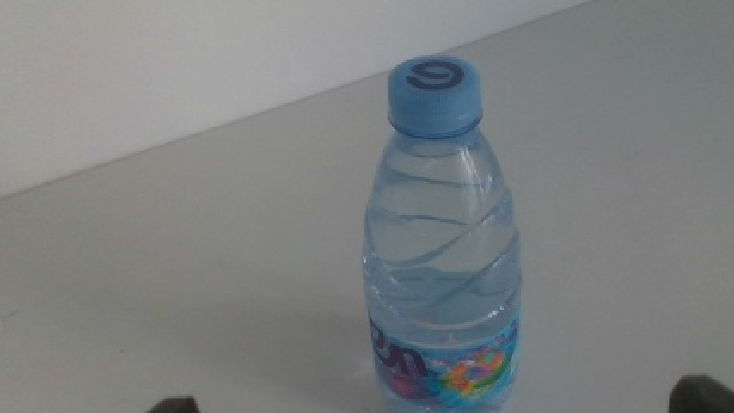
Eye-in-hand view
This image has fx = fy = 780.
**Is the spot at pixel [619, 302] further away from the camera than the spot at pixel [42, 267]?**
No

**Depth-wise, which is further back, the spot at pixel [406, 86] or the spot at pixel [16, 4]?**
spot at pixel [16, 4]

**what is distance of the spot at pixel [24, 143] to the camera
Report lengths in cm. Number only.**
52.9

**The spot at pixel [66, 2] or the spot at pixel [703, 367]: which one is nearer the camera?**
spot at pixel [703, 367]

